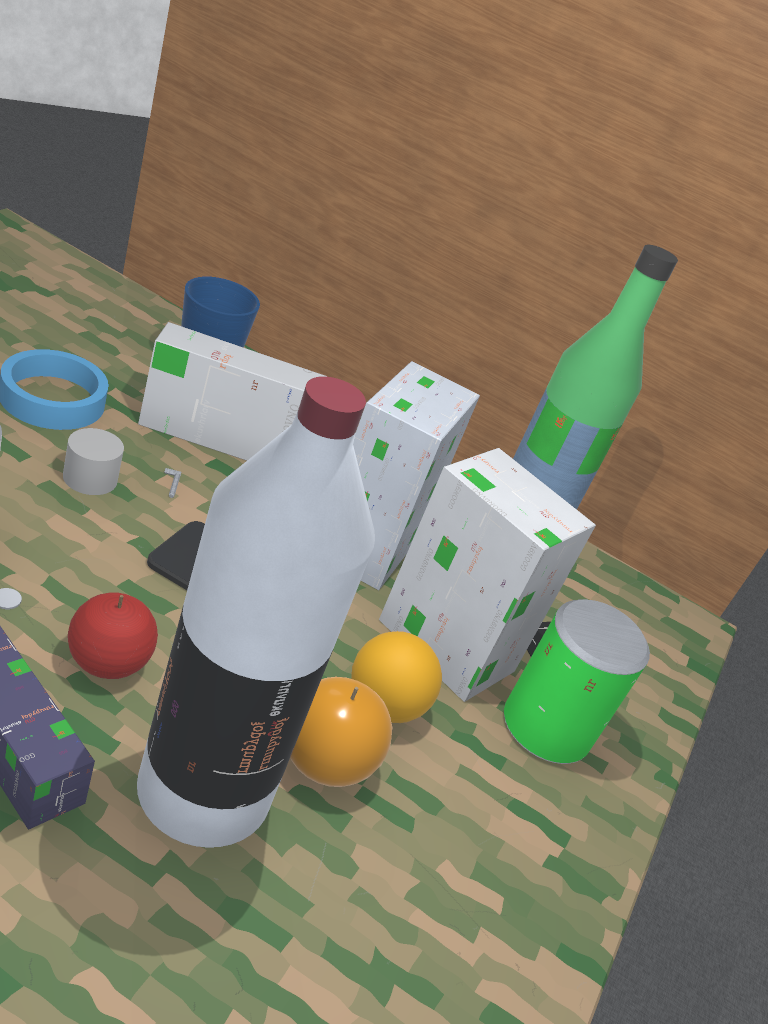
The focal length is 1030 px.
Input: Compute the depth difference, the box at (485, 568) minus point (177, 652).
Output: Roughly 0.181 meters
Input: Give the depth of the bottle at (594, 387) relative to the camera.
Output: Roughly 0.885 meters
Input: what depth is point (90, 183) at
Output: Roughly 3.570 meters
Input: Depth ordering question: point (189, 545) in front of point (509, 211) relative to the camera?
Output: Yes
Input: Point (563, 468) — depth?
Output: Roughly 0.933 meters
Input: If you stretched a string from the box at (485, 568) straight to the bottle at (594, 387), how long would it be?
Output: Roughly 0.223 meters
